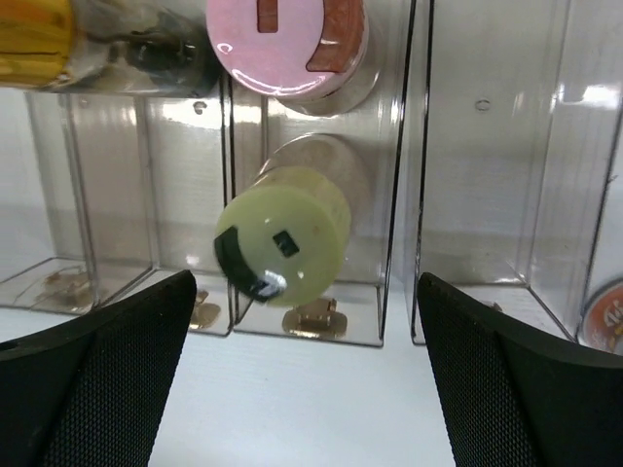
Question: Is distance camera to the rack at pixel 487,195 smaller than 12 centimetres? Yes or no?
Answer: No.

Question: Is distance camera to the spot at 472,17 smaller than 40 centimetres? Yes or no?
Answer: Yes.

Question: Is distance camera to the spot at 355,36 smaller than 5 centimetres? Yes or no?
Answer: No.

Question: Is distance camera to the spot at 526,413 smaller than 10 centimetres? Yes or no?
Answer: Yes.

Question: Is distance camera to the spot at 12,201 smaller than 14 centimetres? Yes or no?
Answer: No.

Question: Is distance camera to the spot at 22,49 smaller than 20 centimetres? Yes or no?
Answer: Yes.

